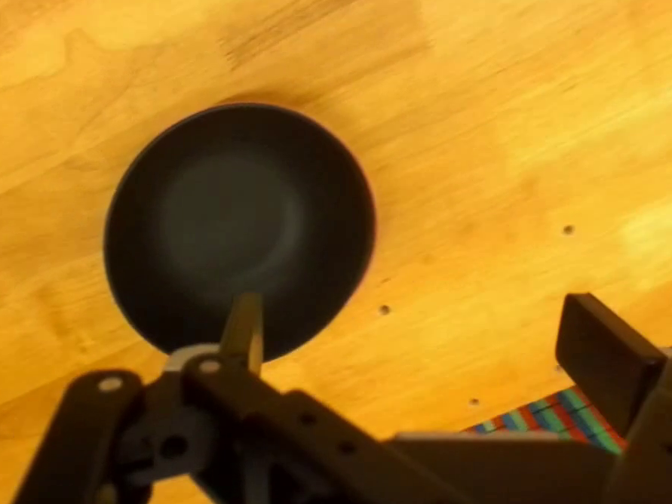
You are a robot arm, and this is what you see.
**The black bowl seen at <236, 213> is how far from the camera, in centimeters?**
41.0 centimeters

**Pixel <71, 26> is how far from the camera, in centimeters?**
36.1 centimeters

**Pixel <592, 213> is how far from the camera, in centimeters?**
45.7 centimeters

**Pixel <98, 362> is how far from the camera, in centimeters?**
46.2 centimeters

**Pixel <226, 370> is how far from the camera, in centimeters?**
11.3 centimeters

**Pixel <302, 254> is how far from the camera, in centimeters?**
41.7 centimeters

